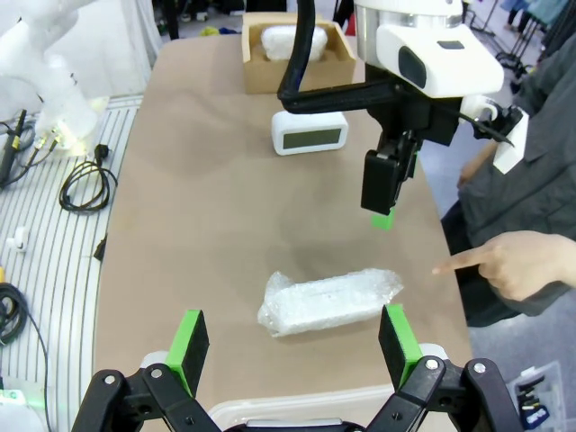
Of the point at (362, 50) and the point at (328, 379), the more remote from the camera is the point at (328, 379).
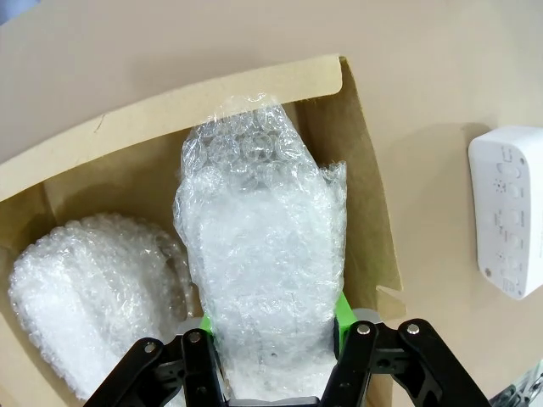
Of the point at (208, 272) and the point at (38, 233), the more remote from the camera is the point at (38, 233).
